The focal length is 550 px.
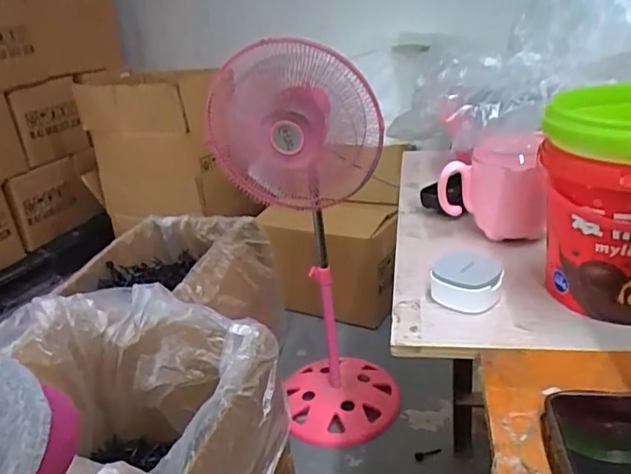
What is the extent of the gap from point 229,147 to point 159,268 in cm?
37.4

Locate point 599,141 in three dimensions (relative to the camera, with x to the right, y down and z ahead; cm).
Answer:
(18.7, -6.3, 36.5)

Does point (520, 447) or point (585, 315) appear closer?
point (520, 447)

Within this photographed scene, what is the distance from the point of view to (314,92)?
3.388ft

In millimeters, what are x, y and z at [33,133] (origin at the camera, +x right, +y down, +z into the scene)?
(-1152, -422, 2258)

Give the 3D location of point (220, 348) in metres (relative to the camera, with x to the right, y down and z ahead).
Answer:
(-0.152, 0.179, 0.888)

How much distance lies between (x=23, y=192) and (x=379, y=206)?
5.071ft

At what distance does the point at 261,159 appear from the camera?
113.8 cm

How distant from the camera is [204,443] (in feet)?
2.27

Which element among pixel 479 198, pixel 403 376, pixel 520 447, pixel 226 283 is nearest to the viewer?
pixel 520 447

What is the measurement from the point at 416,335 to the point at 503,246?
0.17 meters

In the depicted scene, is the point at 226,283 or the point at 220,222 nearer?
the point at 226,283

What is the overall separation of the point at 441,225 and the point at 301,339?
4.143 ft

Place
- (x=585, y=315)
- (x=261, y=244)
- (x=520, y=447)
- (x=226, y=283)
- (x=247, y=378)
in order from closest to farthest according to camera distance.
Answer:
(x=520, y=447) → (x=585, y=315) → (x=247, y=378) → (x=226, y=283) → (x=261, y=244)

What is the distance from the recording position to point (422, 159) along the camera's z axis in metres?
0.83

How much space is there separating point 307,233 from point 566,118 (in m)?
1.27

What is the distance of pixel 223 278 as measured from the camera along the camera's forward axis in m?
1.19

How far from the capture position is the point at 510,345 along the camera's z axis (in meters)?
0.41

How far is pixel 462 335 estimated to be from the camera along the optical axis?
424 millimetres

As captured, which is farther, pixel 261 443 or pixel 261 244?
pixel 261 244

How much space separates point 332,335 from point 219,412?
70.8 cm

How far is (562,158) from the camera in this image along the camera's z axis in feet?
1.29

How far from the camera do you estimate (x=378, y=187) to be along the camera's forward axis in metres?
1.47
